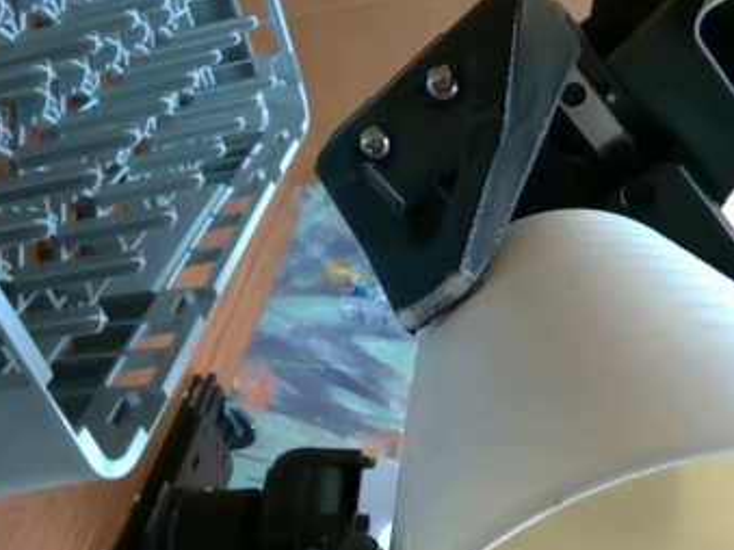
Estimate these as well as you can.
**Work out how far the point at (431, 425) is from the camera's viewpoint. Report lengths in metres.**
0.098 metres

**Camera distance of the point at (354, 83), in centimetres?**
86.4 centimetres

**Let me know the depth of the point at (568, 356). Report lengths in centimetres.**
9.1 centimetres

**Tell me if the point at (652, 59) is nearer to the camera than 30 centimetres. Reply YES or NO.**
YES

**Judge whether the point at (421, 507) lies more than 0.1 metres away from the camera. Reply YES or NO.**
NO

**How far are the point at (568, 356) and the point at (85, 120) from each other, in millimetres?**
441 millimetres

